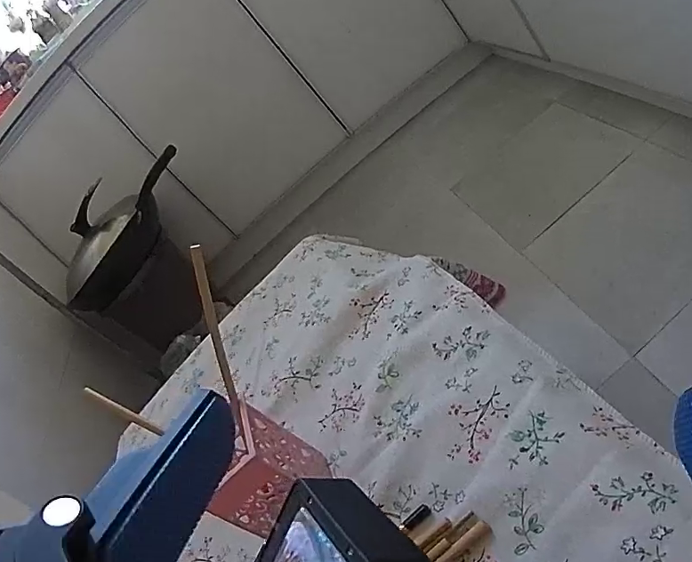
1. The spot at (x=616, y=329) or the spot at (x=566, y=473), farther from camera?
spot at (x=616, y=329)
2. Find a pan and give the pixel.
(x=119, y=252)
3. Who's closer to the camera, the spot at (x=433, y=171) or the utensils at (x=457, y=549)?
utensils at (x=457, y=549)
